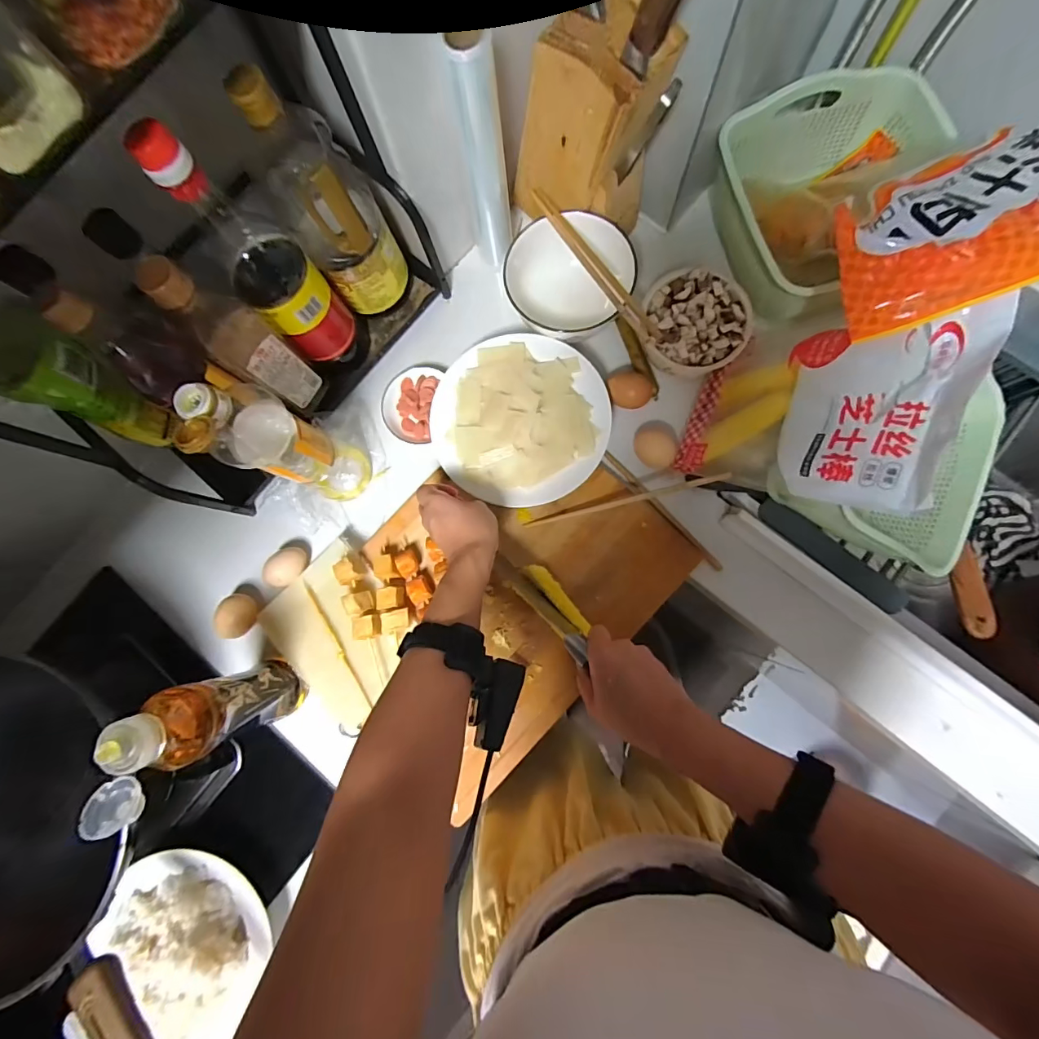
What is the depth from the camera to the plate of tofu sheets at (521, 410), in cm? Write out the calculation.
Opposite edges: (429, 420), (611, 420)
Real size across the view ≈ 21.6 cm
Size in the image = 611 - 429 = 182 px
Focal length ≈ 460 px
Depth = focal length * real size / size in the image = 460 * 21.6 / 182 = 54.6 cm
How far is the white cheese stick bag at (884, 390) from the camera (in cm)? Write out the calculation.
Opposite edges: (1004, 293), (896, 514)
Real size across the view ≈ 22.0 cm
Size in the image = sqrt((1004 - 896)^2 + (514 - 293)^2) = 246 px
Depth = focal length * real size / size in the image = 460 * 22.0 / 246 = 41.1 cm
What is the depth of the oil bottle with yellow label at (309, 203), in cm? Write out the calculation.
Opposite edges: (250, 64), (388, 311)
Real size across the view ≈ 28.8 cm
Size in the image = sqrt((388 - 250)^2 + (311 - 64)^2) = 283 px
Depth = focal length * real size / size in the image = 460 * 28.8 / 283 = 46.8 cm
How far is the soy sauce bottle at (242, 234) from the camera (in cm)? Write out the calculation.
Opposite edges: (148, 118), (340, 361)
Real size across the view ≈ 29.8 cm
Size in the image = sqrt((340 - 148)^2 + (361 - 118)^2) = 310 px
Depth = focal length * real size / size in the image = 460 * 29.8 / 310 = 44.2 cm
